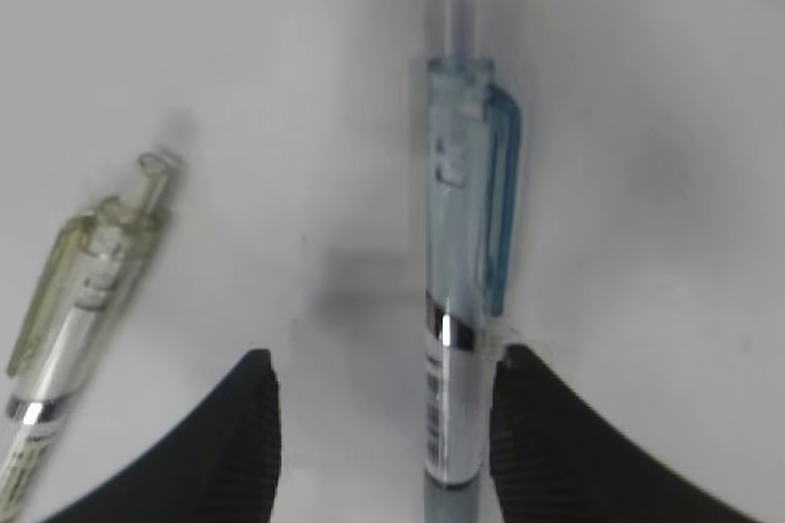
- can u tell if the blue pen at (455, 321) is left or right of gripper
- right
